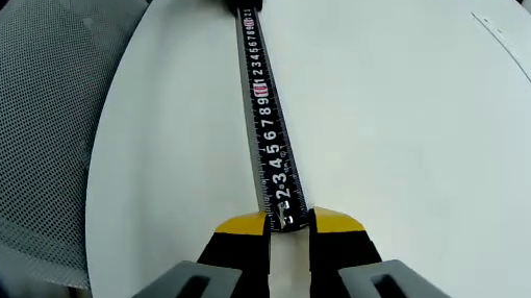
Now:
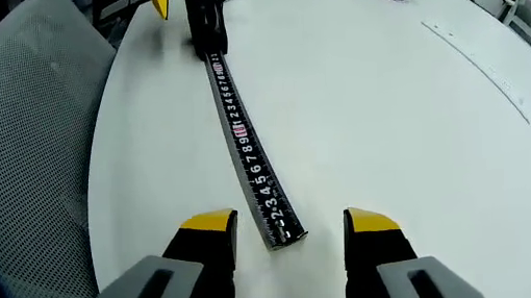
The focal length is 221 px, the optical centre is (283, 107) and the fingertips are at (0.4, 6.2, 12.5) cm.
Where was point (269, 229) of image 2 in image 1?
[269, 210]
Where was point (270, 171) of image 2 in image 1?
[285, 141]
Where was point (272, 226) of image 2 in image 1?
[273, 207]
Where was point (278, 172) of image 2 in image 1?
[294, 143]
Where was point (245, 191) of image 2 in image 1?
[252, 159]
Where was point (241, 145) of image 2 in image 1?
[258, 106]
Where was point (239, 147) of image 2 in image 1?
[256, 108]
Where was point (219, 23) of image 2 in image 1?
out of view
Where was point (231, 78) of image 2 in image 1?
[261, 34]
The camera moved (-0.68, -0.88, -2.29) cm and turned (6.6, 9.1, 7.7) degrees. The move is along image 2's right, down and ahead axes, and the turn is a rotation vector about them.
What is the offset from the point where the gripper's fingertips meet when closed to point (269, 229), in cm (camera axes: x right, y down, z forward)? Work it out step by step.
In image 1: (269, 210)
Lens distortion: too large to triangulate
Depth: about 13.1 cm
Right of the camera: about -0.9 cm
Down from the camera: about 8.1 cm
Offset = (right, down, depth) - fingertips = (-0.9, 8.1, 13.1) - (0.4, 6.2, 12.5) = (-1.3, 1.9, 0.6) cm
Between the fingers? no
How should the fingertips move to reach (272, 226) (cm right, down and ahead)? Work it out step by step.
In image 1: (273, 207)
Lens distortion: too large to triangulate
Depth: about 13.3 cm
Right of the camera: about -0.7 cm
Down from the camera: about 8.0 cm
Offset = (right, down, depth) - fingertips = (-0.7, 8.0, 13.3) - (0.4, 6.2, 12.5) = (-1.1, 1.8, 0.8) cm
Between the fingers? maybe
